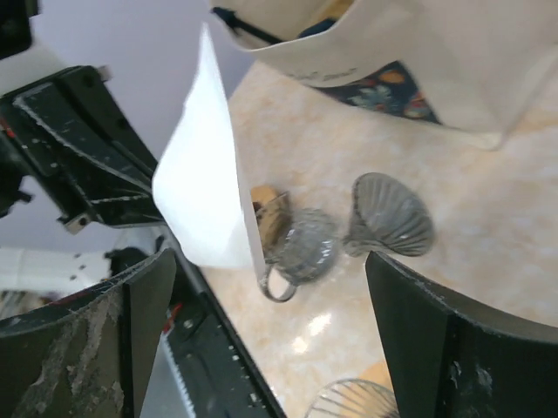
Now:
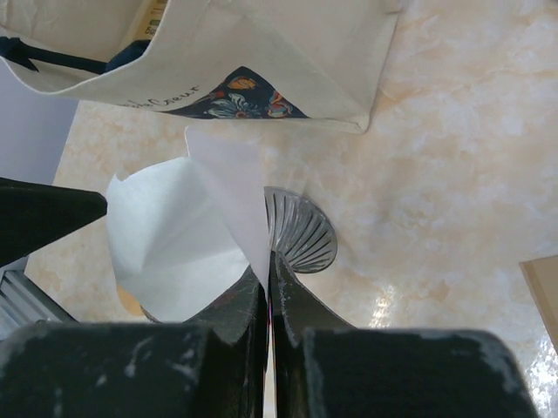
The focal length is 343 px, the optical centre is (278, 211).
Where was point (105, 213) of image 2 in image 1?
moved
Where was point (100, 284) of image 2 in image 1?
hidden
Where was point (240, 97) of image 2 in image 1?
[386, 90]
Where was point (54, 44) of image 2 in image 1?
[251, 22]
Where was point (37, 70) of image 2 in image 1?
[240, 35]
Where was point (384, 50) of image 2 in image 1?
[542, 76]
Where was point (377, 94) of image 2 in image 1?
[519, 117]
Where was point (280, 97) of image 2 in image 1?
[421, 97]
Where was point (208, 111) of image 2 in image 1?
[352, 98]
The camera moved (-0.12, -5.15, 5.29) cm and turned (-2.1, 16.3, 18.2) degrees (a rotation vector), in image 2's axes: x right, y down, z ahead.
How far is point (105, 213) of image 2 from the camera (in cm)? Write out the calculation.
Match in image 1: it moved, so can't triangulate
Depth ≈ 19.6 cm
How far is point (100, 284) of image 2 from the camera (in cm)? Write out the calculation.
Match in image 1: hidden, so can't triangulate
Depth ≈ 54.9 cm
